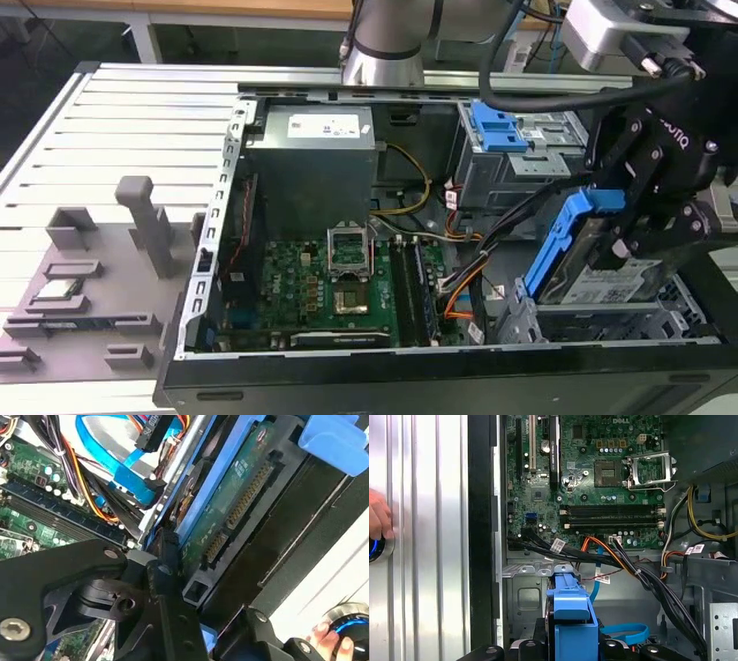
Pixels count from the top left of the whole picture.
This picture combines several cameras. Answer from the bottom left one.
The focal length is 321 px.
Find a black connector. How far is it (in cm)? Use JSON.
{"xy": [157, 426], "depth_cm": 15.0}
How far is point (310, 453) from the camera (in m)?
0.099
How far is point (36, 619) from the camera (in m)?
0.070
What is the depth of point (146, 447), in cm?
15.6
